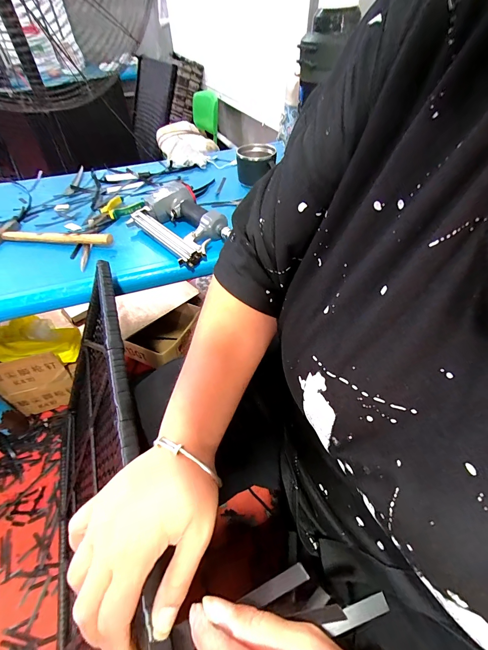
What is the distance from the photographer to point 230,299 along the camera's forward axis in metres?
0.27

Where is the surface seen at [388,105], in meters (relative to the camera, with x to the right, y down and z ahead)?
(0.081, -0.122, 0.157)

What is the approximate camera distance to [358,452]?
189 millimetres

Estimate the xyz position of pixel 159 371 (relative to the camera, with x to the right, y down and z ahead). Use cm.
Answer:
(-11.4, 6.3, 38.1)

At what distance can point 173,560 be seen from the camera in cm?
20.0

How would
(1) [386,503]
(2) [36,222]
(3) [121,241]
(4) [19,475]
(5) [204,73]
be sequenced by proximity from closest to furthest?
1. (1) [386,503]
2. (3) [121,241]
3. (2) [36,222]
4. (4) [19,475]
5. (5) [204,73]

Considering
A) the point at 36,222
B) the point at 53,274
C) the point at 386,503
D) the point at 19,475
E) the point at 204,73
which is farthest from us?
the point at 204,73

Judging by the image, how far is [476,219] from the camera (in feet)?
0.43

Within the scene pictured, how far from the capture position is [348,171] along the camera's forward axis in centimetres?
18.2

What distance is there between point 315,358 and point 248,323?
90mm

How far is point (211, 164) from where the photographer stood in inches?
35.67

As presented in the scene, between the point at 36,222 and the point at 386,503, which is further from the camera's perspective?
the point at 36,222

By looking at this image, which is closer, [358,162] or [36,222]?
[358,162]

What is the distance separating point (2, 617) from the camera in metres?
0.58

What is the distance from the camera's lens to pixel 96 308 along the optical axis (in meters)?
0.52

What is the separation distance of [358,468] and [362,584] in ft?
0.43

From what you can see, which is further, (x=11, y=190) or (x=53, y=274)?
(x=11, y=190)

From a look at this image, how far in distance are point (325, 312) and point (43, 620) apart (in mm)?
860

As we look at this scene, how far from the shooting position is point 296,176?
0.717 ft

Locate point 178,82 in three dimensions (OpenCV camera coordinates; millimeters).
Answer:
(-420, -1561, 1814)

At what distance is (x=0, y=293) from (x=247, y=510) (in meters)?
0.71

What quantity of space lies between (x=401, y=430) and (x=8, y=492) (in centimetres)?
97.5

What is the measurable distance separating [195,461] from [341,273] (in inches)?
7.08
